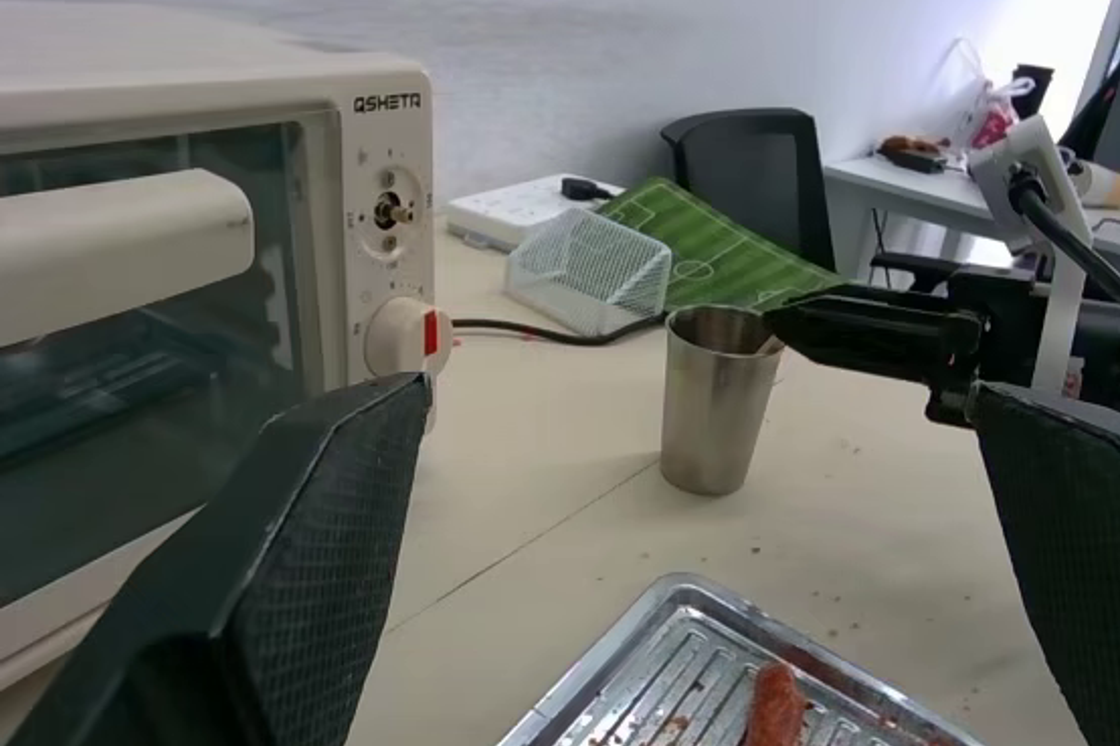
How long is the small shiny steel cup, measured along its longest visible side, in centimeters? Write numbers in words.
Ten centimetres
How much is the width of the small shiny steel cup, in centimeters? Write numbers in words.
Five centimetres
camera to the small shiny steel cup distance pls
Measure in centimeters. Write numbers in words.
Thirty-eight centimetres
